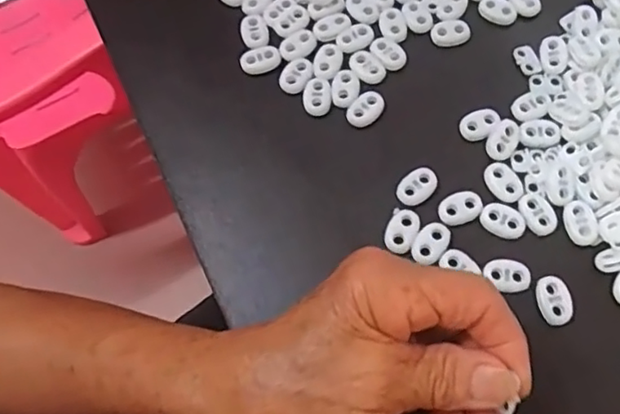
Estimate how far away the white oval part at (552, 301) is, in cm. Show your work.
Endpoints: (554, 276), (554, 326)
Physical size: about 2.4 cm
Size in the image = 326 - 276 = 50 px
Focal length: about 590 px
Depth = focal length * physical size / size in the image = 590 * 2.4 / 50 = 28.3 cm
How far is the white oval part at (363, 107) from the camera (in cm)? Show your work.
Endpoints: (380, 94), (351, 125)
Physical size: about 2.3 cm
Size in the image = sqrt((380 - 351)^2 + (125 - 94)^2) = 42 px
Depth = focal length * physical size / size in the image = 590 * 2.3 / 42 = 32.3 cm
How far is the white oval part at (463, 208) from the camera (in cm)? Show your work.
Endpoints: (438, 208), (483, 208)
Physical size: about 2.3 cm
Size in the image = 483 - 438 = 45 px
Depth = focal length * physical size / size in the image = 590 * 2.3 / 45 = 30.2 cm
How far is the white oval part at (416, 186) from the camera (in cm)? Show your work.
Endpoints: (399, 201), (434, 172)
Physical size: about 2.3 cm
Size in the image = sqrt((434 - 399)^2 + (201 - 172)^2) = 45 px
Depth = focal length * physical size / size in the image = 590 * 2.3 / 45 = 30.2 cm
